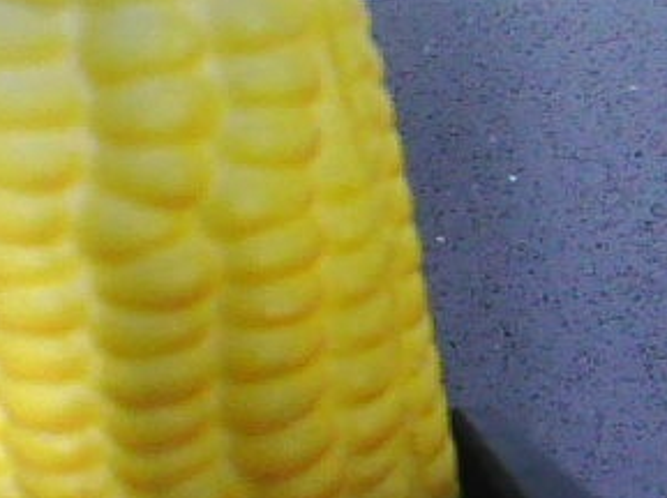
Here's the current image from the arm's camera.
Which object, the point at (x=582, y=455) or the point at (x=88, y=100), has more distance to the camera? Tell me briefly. The point at (x=582, y=455), by depth.
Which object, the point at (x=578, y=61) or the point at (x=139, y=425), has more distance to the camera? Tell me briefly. The point at (x=578, y=61), by depth.
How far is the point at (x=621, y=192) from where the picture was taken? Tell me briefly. Estimated at 48.9 centimetres.
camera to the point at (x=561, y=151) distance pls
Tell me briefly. Roughly 50.2 centimetres.
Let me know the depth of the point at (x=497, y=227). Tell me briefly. 48.7 centimetres or so.
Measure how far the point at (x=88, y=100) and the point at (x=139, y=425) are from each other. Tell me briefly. Somewhere around 2.5 centimetres.
